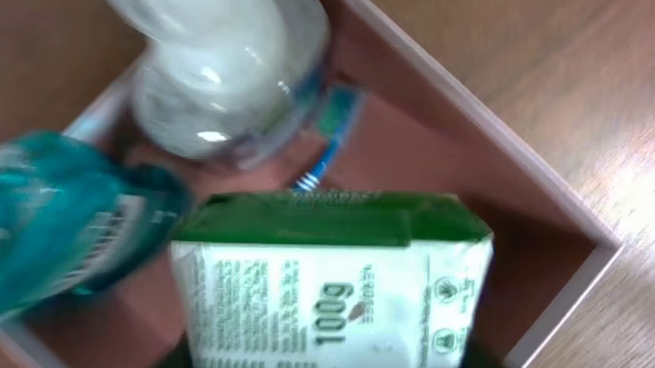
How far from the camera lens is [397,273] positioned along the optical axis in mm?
67

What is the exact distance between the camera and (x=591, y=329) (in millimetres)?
254

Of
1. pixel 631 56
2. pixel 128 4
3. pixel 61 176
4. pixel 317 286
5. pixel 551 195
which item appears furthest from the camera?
pixel 631 56

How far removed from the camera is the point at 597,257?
167 mm

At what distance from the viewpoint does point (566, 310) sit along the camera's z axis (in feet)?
0.546

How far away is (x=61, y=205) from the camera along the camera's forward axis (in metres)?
0.124

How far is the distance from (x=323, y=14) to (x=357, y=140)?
0.330 feet

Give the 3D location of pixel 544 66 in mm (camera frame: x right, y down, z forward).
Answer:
(138, -75, 266)

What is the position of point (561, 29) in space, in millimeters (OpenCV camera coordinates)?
(150, -99, 268)

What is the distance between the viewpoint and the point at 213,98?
13.8cm

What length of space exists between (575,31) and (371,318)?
0.278 m

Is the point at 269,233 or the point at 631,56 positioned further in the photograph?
the point at 631,56

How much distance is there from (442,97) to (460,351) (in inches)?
5.05

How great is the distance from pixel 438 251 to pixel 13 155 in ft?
0.392

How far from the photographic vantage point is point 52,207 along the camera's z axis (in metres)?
0.122

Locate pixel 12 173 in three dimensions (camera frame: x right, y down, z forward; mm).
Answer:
(-87, -3, 116)

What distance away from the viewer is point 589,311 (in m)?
0.254

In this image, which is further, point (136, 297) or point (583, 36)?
point (583, 36)

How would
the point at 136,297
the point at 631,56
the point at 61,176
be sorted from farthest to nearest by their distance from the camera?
the point at 631,56, the point at 136,297, the point at 61,176

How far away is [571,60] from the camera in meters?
0.266

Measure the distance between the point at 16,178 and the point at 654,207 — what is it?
32.8cm

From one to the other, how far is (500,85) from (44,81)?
0.281 meters
